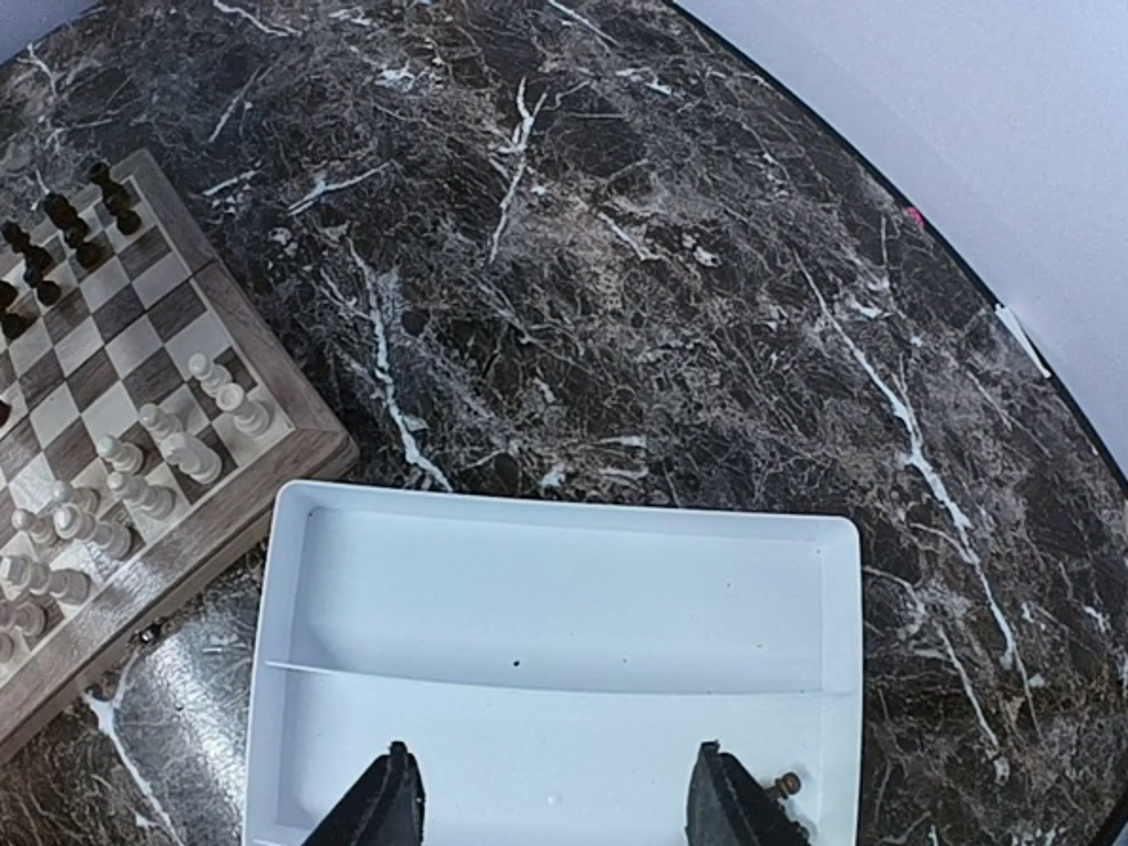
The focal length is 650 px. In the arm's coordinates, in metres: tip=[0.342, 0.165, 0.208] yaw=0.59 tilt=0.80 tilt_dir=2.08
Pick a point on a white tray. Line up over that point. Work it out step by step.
White tray: pixel (533, 626)
Going straight down, the gripper lands at: (522, 720)
Error right in the image: about 0.005 m
Error up in the image: about 0.044 m
Image right, in the arm's axes = (cos(yaw), sin(yaw)) = (cos(0.59), sin(0.59)) = (0.831, 0.556)
Image up, in the arm's axes = (-sin(yaw), cos(yaw)) = (-0.556, 0.831)
Move = error right * image right + error up * image up = 0.005 * (0.831, 0.556) + 0.044 * (-0.556, 0.831) = (-0.020, 0.039) m
Target = tip + move = (0.342, 0.165) + (-0.020, 0.039) = (0.322, 0.204) m
Length of the move = sqrt((-0.020)^2 + 0.039^2) = 0.044 m
Lined up to begin with (within 0.02 m)? 0.044 >= 0.02, so no
